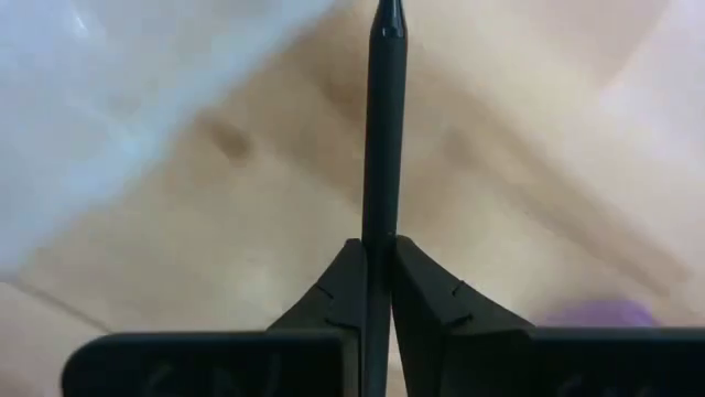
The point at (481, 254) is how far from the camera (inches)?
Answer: 5.7 inches
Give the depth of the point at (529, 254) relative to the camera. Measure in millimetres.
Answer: 147 millimetres
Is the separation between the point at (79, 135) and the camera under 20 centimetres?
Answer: yep
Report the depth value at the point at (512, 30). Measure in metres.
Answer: 0.132 metres
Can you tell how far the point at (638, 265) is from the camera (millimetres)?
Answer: 153 millimetres
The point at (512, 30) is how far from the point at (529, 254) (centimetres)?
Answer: 8.8 centimetres
